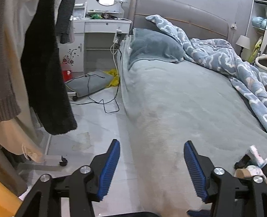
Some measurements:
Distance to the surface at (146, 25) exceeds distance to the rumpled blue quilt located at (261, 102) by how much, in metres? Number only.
0.91
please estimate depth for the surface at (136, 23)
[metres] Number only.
1.39
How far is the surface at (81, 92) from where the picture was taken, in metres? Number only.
1.20
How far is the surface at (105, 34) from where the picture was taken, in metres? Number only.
1.53
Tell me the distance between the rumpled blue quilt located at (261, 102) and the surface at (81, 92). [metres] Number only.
1.30
